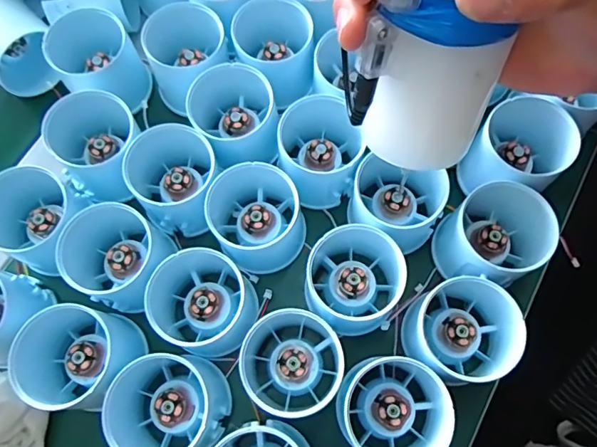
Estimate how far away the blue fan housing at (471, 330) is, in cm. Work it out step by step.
Edges: (400, 334), (526, 333)
Real span ~ 6.9 cm
Apparent span = sqrt((526 - 400)**2 + (334 - 333)**2) = 126 px
Focal length ~ 490 px
Depth = focal length * real span / apparent span = 490 * 6.9 / 126 = 26.8 cm
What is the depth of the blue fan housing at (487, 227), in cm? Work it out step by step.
Edges: (432, 236), (559, 236)
Real span ~ 7.3 cm
Apparent span = 559 - 432 = 127 px
Depth = focal length * real span / apparent span = 490 * 7.3 / 127 = 28.2 cm
